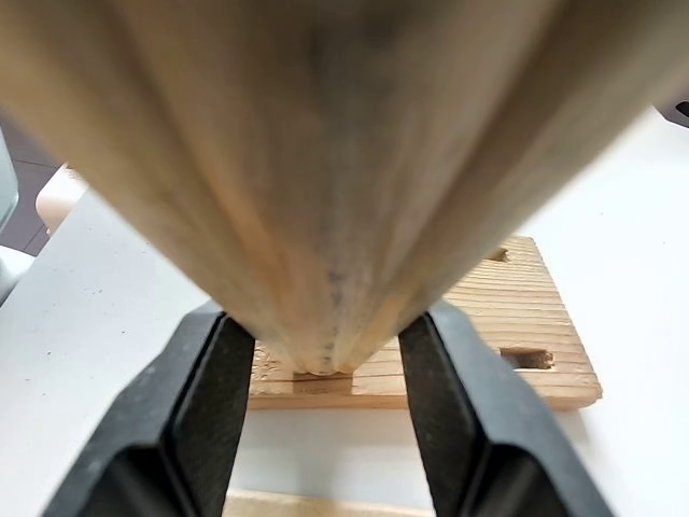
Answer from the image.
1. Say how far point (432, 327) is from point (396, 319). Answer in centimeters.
Approx. 0.8 cm.
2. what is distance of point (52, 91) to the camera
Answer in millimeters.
Approx. 32 mm.
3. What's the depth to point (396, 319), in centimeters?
Approx. 7.2 cm.
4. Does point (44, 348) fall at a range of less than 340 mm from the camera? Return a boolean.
True
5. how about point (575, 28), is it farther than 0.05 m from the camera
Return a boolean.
False
